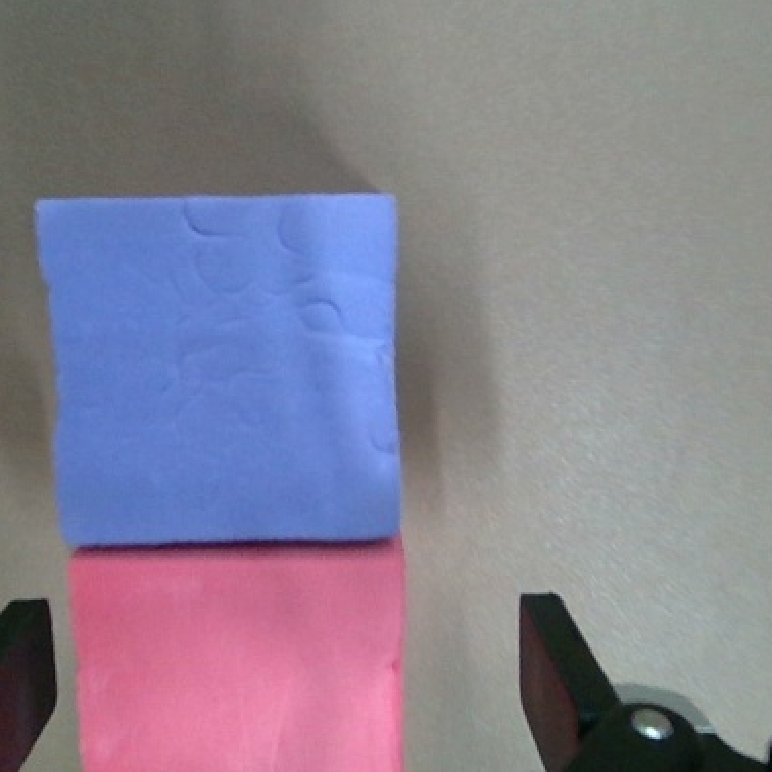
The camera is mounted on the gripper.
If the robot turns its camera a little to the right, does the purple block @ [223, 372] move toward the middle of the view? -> no
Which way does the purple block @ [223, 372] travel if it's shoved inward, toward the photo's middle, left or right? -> right
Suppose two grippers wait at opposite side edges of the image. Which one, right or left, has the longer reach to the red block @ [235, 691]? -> right
